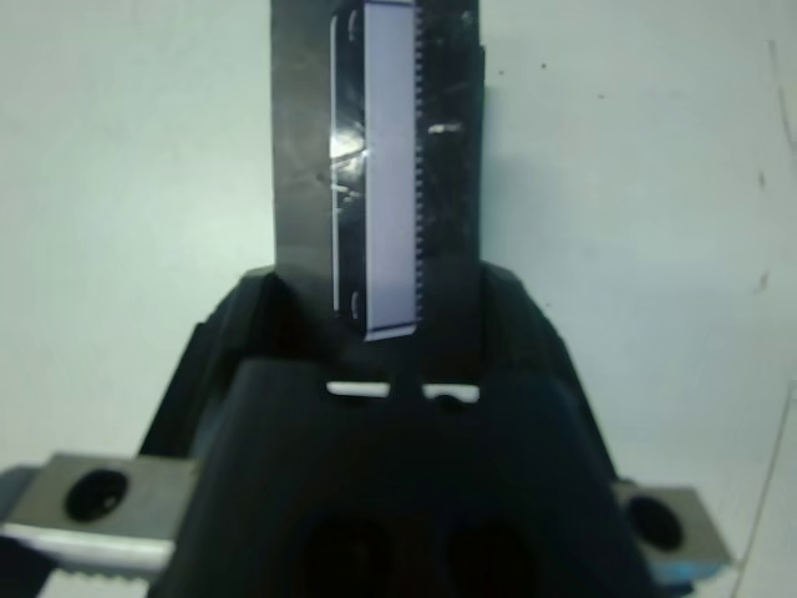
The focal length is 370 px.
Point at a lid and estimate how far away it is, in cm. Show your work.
Pixel: (379, 150)
Opposite edges: (274, 184), (480, 184)
Apparent size = 480 − 274 = 206 px
Real size ≈ 5.1 cm
Depth = focal length × real size / apparent size = 370 × 5.1 / 206 = 9.2 cm
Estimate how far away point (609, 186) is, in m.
0.175
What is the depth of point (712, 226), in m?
0.170
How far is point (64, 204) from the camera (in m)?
0.191
